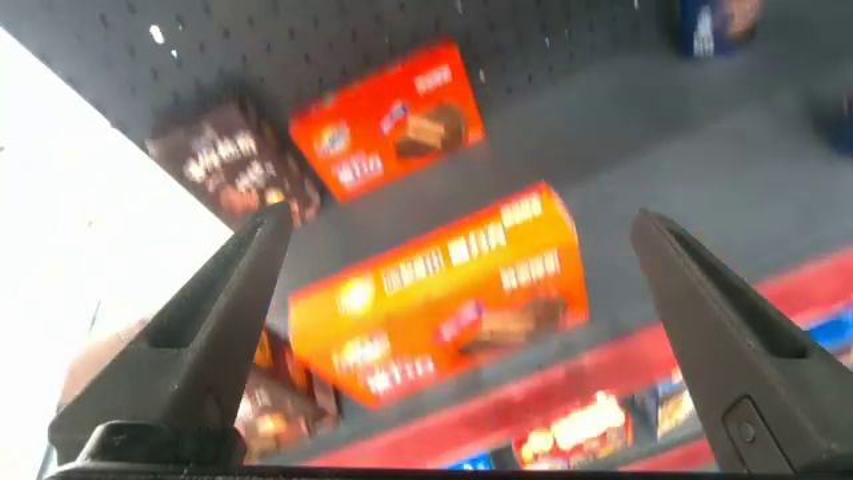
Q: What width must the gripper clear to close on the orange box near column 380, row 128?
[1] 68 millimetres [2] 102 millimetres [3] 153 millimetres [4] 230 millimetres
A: [2]
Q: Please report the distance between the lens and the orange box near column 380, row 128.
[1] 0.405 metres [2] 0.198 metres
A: [1]
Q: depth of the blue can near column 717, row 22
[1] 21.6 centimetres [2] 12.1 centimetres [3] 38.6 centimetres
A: [3]
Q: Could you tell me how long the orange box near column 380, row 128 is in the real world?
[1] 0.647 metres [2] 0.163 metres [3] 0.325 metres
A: [2]
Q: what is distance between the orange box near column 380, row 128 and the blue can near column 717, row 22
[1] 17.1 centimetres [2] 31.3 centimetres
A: [2]
